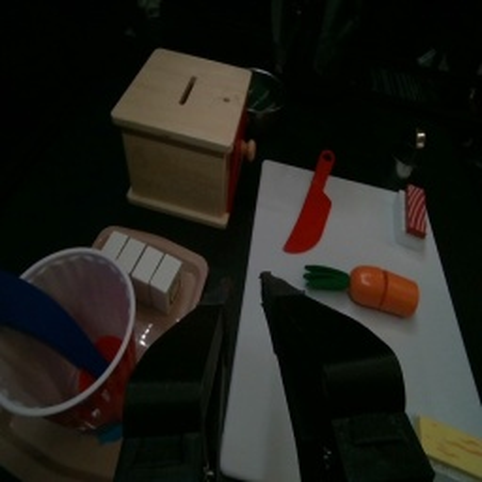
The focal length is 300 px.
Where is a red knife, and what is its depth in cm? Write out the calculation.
Location: (309, 230)
Opposite edges: (306, 200), (330, 210)
Span in pixels = sqrt((330 - 306)^2 + (210 - 200)^2) = 26 px
Real span ≈ 3.9 cm
Distance = focal length * real span / span in pixels = 300 * 3.9 / 26 = 45.0 cm
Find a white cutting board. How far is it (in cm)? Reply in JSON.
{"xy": [258, 443], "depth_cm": 28.5}
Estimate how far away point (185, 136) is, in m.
0.34
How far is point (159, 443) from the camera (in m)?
0.07
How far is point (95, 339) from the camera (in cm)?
29.3
